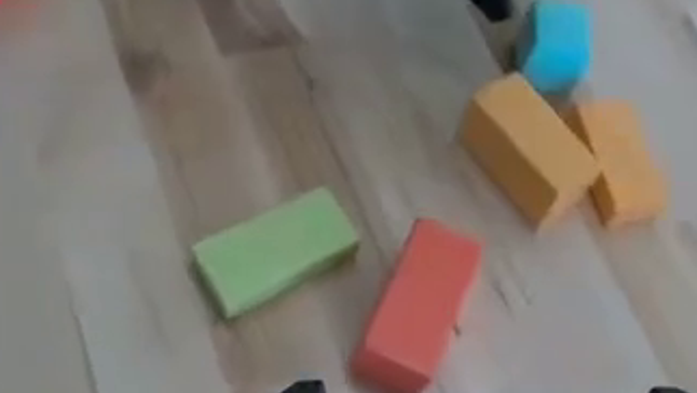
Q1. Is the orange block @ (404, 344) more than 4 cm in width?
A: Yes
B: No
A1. B

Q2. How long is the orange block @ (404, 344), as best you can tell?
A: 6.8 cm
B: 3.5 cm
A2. A

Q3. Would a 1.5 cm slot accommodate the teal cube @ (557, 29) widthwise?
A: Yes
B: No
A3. B

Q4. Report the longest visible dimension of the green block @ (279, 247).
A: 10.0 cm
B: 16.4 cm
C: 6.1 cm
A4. C

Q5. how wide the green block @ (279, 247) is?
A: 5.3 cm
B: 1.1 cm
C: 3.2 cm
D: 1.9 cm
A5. C

